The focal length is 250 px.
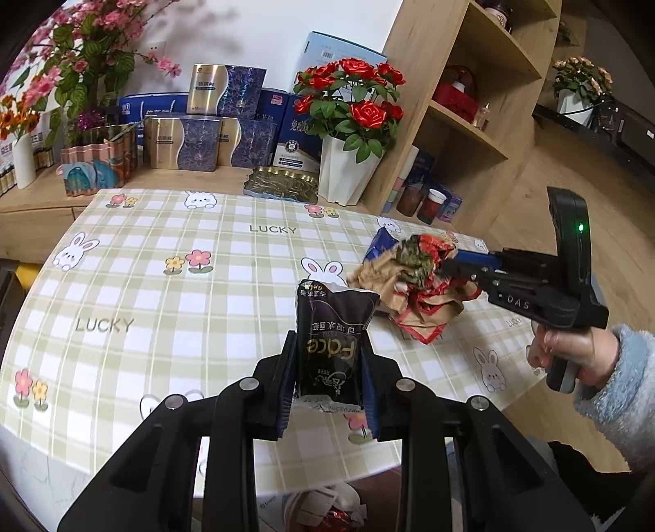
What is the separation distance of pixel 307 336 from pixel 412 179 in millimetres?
1027

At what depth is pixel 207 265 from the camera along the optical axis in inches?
14.00

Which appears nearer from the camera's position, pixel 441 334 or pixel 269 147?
pixel 441 334

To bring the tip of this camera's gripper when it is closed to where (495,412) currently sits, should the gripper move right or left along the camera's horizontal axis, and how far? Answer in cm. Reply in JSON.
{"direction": "right", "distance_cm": 5.2}

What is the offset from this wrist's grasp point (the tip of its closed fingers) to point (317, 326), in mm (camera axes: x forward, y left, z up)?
(-23, 3, 11)

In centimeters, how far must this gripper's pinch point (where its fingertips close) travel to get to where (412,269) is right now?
15.5

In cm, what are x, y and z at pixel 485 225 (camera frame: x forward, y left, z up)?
(84.4, -63.2, 18.5)

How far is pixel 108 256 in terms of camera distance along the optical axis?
0.294 m

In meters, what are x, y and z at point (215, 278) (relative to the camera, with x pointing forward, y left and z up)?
(0.342, 0.161, -0.009)

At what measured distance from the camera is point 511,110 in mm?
586

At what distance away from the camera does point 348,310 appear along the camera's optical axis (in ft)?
0.370

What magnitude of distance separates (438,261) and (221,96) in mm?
705

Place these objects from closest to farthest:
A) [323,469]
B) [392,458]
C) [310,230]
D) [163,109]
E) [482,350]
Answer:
[323,469], [392,458], [482,350], [310,230], [163,109]

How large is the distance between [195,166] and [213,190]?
0.147 metres

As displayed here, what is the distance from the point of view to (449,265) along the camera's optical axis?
0.781ft

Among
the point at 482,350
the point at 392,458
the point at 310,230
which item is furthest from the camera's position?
the point at 310,230

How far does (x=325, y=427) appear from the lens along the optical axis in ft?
0.770

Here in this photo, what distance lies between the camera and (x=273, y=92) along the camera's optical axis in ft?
2.039

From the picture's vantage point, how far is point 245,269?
0.376 metres

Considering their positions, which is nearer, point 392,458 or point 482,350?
point 392,458

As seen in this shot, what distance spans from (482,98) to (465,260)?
3.198ft

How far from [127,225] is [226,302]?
0.884 feet

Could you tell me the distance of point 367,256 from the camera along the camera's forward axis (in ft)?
1.502

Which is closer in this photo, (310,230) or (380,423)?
(380,423)

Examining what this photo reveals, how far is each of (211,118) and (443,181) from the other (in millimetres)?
926

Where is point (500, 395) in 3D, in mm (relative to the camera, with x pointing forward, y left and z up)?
(322, -306, -217)

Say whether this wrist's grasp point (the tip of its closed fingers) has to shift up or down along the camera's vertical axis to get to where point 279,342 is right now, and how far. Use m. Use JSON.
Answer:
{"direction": "down", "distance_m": 0.053}
